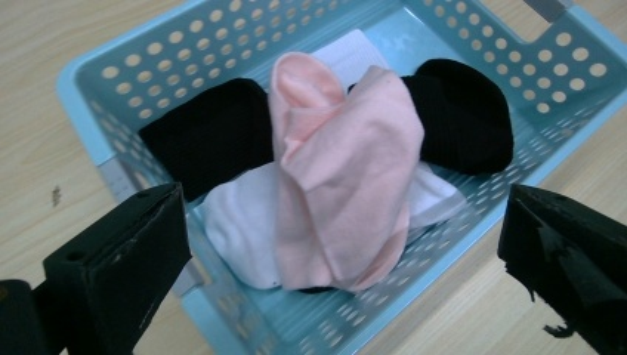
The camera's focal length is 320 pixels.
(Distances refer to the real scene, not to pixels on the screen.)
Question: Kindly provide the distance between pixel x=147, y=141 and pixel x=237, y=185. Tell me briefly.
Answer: About 7.7cm.

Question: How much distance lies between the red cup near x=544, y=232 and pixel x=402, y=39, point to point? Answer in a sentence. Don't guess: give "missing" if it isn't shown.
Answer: missing

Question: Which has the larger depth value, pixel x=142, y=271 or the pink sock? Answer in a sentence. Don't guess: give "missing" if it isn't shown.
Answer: The pink sock is the more distant one.

